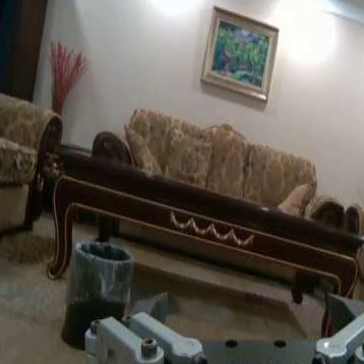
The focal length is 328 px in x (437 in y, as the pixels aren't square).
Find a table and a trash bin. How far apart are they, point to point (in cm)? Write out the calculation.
Table: at (207, 218), depth ≈ 173.8 cm
Trash bin: at (98, 290), depth ≈ 117.6 cm
Difference across the image ≈ 39.4 cm
Depth difference = 173.8 - 117.6 = 56.2 cm
Total distance = sqrt(difference across the image^2 + depth difference^2) = sqrt(39.4^2 + 56.2^2) = 68.6 cm
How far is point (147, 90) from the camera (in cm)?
367.7
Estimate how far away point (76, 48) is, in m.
3.608
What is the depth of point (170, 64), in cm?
369.3
